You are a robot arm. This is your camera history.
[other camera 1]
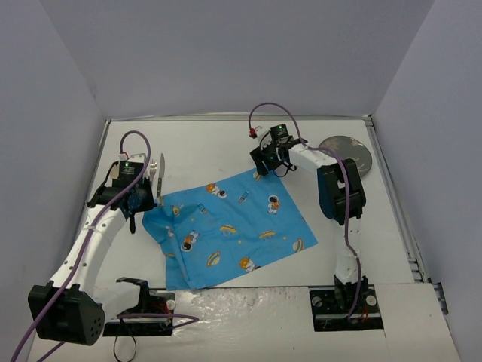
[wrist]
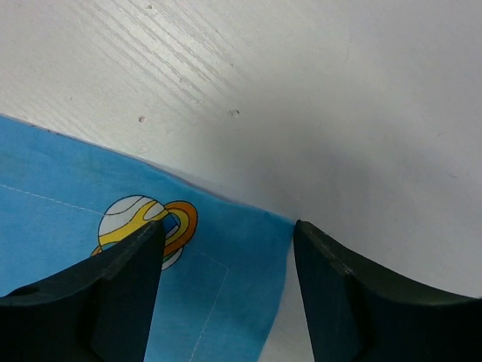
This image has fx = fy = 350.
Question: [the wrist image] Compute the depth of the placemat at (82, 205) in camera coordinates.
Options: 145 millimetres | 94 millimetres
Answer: 145 millimetres

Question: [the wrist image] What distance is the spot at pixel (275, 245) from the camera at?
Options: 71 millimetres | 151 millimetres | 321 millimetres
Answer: 151 millimetres

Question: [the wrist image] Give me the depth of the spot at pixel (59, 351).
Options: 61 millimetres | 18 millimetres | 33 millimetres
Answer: 61 millimetres

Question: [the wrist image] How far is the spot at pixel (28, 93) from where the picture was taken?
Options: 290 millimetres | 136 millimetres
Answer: 136 millimetres

